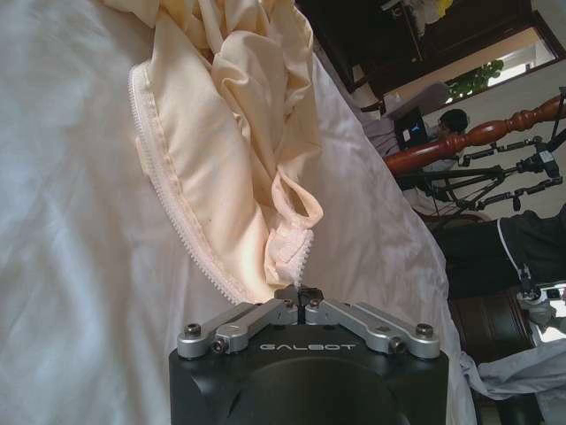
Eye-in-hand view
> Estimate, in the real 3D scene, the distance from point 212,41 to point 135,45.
Roughly 0.07 m.
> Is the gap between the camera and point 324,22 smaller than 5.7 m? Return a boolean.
True
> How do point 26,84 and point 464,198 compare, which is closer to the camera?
Point 26,84.
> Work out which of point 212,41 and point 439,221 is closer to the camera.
Point 212,41.
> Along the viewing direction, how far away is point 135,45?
Roughly 0.32 m.
